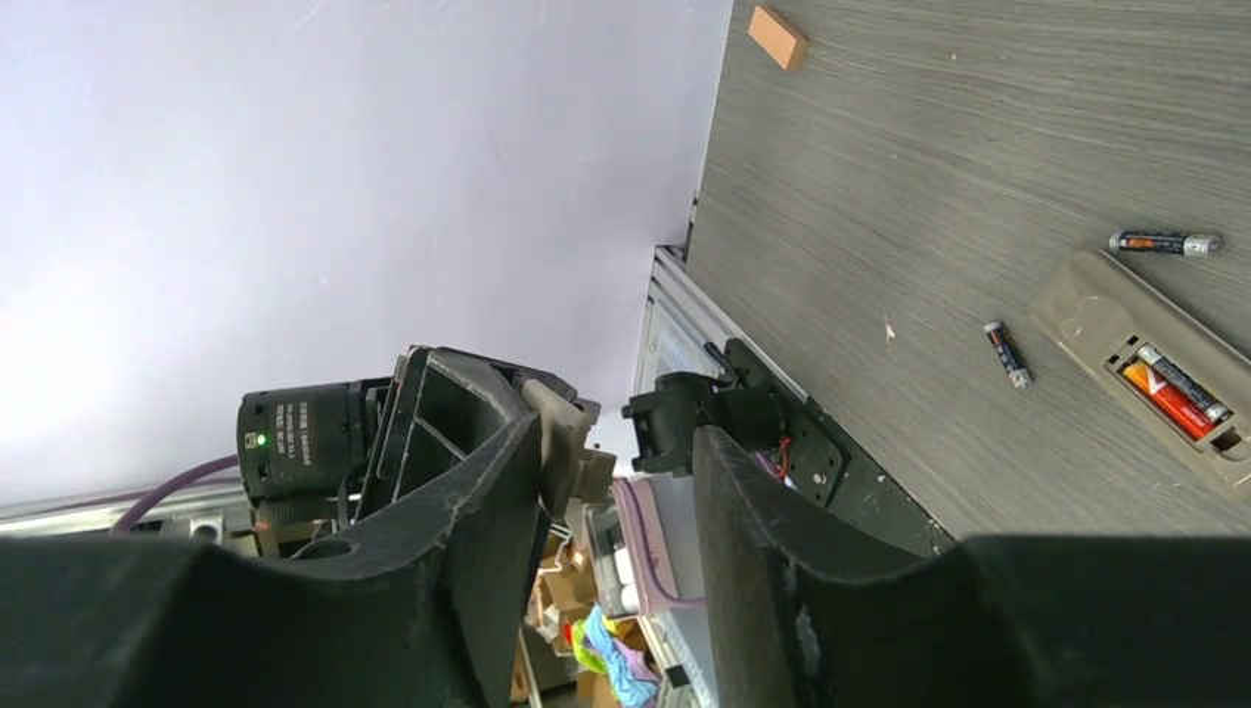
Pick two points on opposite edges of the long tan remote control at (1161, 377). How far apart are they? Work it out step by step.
True size ≈ 5.1 cm
Edges: (1132, 415), (1203, 323)
Size in the image = √((1203 − 1132)² + (415 − 323)²) = 116 px
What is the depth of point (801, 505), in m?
0.091
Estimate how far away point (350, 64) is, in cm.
59.5
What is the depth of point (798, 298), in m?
0.577
